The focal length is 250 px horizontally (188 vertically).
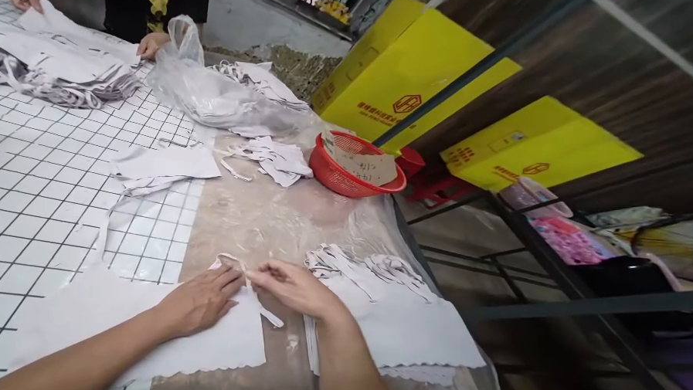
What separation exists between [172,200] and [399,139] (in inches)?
72.02

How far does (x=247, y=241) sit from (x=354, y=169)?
534mm

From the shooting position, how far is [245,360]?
289 millimetres

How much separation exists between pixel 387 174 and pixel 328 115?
3.366ft

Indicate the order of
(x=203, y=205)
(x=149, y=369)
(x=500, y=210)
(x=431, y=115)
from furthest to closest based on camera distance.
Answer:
(x=431, y=115)
(x=500, y=210)
(x=203, y=205)
(x=149, y=369)

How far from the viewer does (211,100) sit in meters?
0.58

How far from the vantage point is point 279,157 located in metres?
0.67

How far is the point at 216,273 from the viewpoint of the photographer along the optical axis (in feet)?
1.07

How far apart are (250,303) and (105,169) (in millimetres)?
414

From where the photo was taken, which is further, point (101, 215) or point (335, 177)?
point (335, 177)

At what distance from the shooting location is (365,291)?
437mm

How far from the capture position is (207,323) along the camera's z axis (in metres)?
0.27

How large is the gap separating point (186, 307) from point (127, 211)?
9.32 inches

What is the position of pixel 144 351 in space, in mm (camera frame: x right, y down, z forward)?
(-210, 236, 191)

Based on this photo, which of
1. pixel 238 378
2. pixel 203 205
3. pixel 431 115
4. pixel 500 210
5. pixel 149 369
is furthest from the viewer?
pixel 431 115

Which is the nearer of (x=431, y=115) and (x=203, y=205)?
(x=203, y=205)

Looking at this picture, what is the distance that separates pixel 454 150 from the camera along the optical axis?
8.903 ft

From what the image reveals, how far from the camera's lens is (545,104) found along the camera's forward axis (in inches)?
80.49

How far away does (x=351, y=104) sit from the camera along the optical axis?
1.67m

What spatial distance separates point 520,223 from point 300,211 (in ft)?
4.71

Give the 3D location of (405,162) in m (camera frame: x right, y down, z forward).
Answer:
(0.392, -0.320, 2.345)

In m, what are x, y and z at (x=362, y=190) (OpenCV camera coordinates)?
(0.036, -0.017, 0.823)

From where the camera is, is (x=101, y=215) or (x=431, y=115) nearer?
(x=101, y=215)
